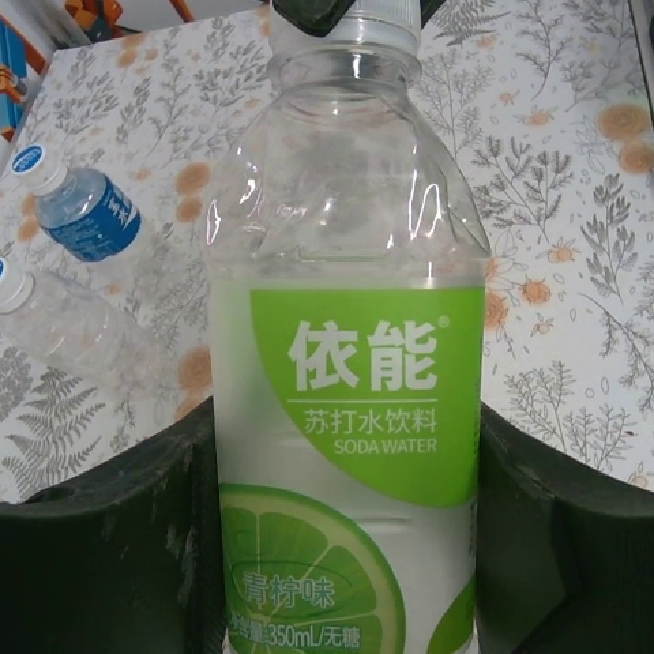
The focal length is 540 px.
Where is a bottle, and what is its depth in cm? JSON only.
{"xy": [346, 241], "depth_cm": 9.5}
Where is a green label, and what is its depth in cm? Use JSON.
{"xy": [371, 368], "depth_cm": 9.2}
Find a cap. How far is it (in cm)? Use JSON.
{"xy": [41, 169], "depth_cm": 37.0}
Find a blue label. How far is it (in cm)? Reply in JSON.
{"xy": [108, 228], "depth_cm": 41.2}
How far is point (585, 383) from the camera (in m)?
0.36
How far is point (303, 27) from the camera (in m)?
0.10
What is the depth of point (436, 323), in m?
0.09
